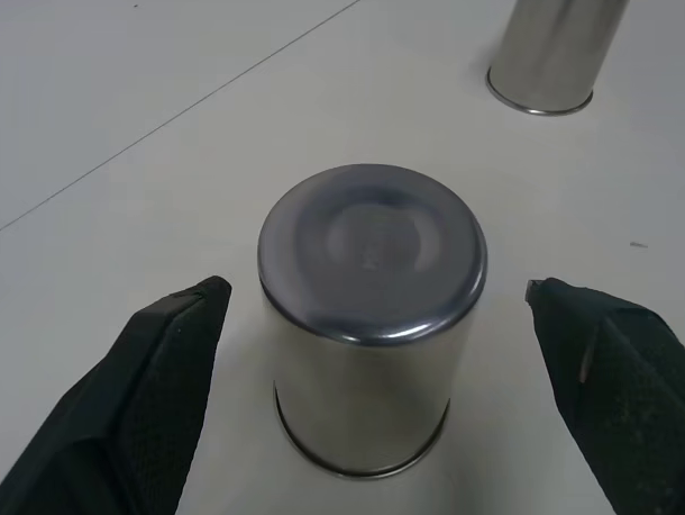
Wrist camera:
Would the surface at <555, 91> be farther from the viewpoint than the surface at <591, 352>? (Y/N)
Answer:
Y
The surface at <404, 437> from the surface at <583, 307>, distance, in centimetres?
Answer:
around 6.6 centimeters
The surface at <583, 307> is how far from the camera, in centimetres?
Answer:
around 7.8 centimeters
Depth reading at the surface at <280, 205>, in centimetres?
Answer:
around 10.6 centimeters
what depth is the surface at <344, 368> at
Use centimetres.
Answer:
around 9.5 centimeters
